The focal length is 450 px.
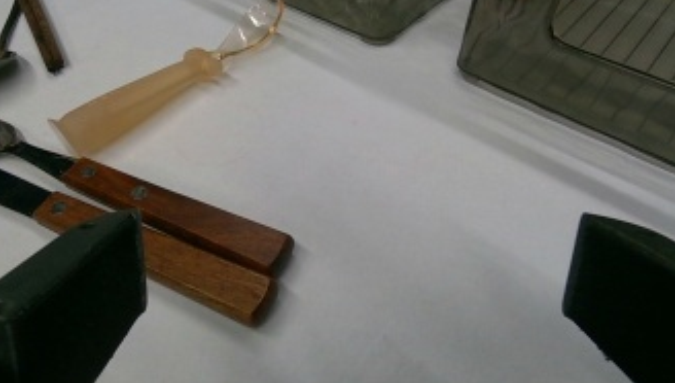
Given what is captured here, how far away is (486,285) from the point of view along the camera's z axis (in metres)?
0.146

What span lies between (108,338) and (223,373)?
0.064 meters

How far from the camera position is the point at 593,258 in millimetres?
88

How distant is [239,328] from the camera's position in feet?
0.453

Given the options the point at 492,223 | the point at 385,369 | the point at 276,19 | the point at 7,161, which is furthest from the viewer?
the point at 276,19

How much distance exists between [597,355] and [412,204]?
72 millimetres

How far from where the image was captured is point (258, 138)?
0.190 m

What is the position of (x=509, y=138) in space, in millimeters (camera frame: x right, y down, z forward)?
(70, -22, 188)

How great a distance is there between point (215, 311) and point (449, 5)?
20.9 cm

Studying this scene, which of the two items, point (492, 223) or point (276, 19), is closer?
point (492, 223)

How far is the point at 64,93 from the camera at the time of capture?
8.40 inches

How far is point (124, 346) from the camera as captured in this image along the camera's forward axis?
13.4 cm

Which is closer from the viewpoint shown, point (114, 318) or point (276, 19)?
point (114, 318)

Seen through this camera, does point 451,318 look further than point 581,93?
No

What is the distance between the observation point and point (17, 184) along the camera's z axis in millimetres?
169

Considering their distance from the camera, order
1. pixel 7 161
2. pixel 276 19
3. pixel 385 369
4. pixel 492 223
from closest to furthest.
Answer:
1. pixel 385 369
2. pixel 492 223
3. pixel 7 161
4. pixel 276 19

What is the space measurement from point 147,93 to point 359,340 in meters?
0.144

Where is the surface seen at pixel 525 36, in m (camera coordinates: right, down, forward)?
(0.076, -0.063, 0.185)

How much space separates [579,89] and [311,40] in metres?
0.128

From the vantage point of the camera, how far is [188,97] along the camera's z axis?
0.209 metres

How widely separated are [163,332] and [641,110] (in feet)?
0.618

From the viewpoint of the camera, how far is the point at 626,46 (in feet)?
0.543

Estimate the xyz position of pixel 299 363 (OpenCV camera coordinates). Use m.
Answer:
(-0.011, 0.051, 0.131)
